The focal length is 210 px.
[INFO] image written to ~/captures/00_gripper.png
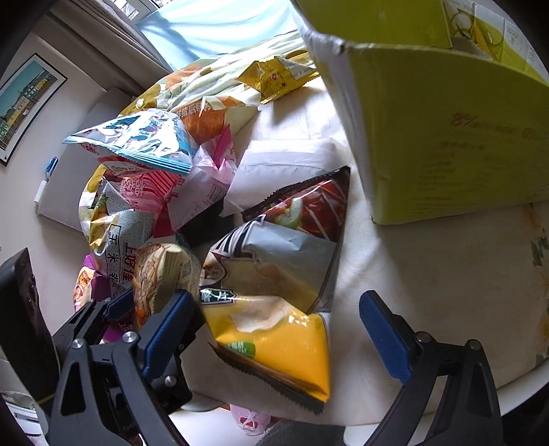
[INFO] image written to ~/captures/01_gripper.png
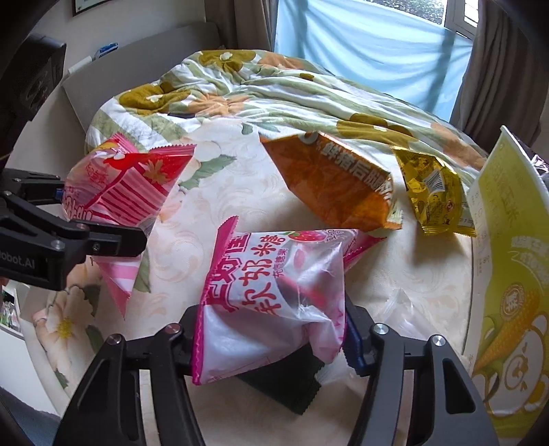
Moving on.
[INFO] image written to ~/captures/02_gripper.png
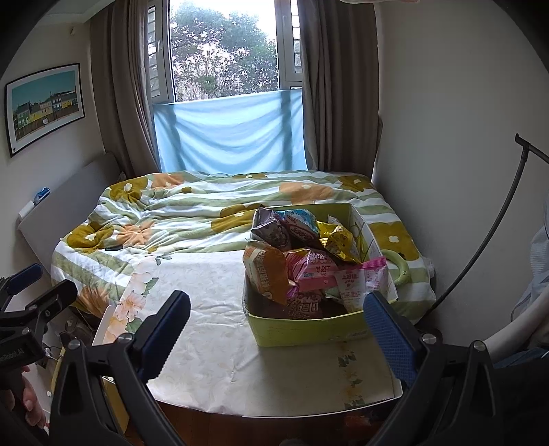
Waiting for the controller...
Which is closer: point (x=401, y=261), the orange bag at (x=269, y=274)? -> orange bag at (x=269, y=274)
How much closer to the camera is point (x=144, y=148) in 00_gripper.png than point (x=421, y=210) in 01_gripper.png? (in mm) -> 37
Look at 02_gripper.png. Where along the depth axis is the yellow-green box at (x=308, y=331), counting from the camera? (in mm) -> 306
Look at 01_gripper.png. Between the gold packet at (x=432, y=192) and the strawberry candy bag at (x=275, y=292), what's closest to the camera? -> strawberry candy bag
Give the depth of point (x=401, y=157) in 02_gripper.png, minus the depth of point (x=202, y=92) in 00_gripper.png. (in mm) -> 316
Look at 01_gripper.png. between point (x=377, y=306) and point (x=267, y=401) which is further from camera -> point (x=377, y=306)
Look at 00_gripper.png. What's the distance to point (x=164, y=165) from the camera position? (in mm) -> 127
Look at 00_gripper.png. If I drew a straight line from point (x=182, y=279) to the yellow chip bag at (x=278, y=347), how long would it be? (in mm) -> 65
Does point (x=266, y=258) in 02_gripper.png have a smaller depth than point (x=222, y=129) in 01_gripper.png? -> No.
